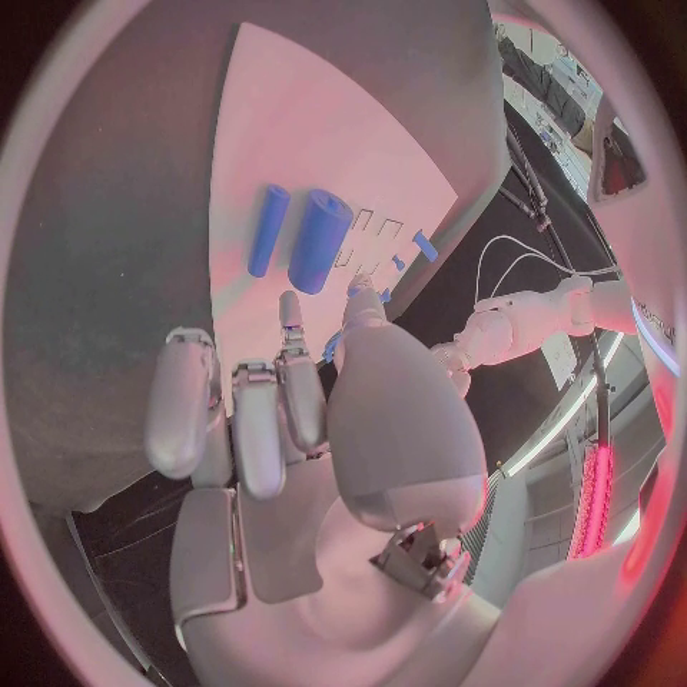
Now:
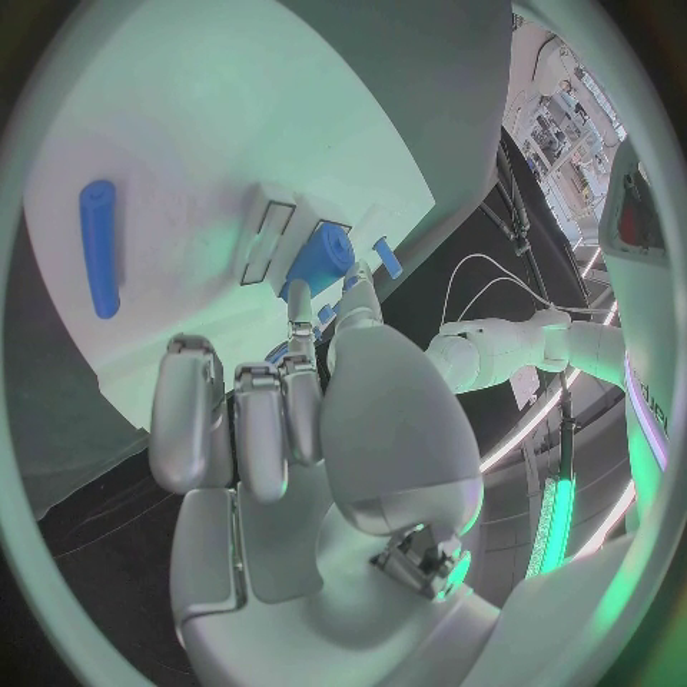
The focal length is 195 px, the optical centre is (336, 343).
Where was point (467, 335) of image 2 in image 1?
[499, 309]
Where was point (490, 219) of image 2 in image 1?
[510, 201]
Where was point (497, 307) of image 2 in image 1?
[525, 281]
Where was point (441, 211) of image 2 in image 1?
[464, 201]
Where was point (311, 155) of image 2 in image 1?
[379, 176]
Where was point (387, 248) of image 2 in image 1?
[423, 238]
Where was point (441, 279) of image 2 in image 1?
[471, 265]
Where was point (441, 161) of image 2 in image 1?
[458, 162]
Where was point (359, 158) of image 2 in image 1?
[404, 174]
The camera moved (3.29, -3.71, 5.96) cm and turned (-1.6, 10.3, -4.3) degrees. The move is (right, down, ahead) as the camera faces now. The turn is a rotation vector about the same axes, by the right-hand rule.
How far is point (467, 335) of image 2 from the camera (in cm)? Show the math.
Same point in image 1: (499, 309)
Lens distortion: too large to triangulate
Depth ≈ 32.7 cm
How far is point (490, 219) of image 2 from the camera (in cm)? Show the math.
Same point in image 1: (510, 201)
Lens distortion: too large to triangulate
Depth ≈ 50.2 cm
